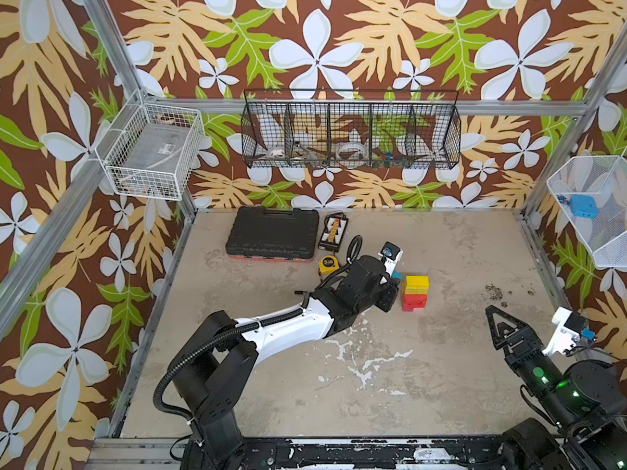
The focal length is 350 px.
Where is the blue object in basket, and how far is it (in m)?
(582, 205), 0.878 m
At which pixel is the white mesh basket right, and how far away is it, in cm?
(626, 214), 83.0 cm
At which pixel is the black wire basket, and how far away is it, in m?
(316, 128), 1.006 m
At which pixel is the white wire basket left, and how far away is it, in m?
(150, 150), 0.869 m
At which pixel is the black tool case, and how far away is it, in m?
(262, 234), 1.105 m
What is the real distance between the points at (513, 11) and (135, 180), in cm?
92.6
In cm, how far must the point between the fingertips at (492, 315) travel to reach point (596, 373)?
19.8
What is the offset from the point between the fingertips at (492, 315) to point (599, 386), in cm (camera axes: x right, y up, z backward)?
6.2, -5.9, 19.3
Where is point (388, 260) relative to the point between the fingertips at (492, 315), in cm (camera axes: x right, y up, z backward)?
-18.8, 10.1, -7.6
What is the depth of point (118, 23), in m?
0.809
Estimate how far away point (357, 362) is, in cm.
89.4
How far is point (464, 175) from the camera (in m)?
1.155
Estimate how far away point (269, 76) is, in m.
0.900
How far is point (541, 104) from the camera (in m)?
0.959
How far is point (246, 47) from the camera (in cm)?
84.4
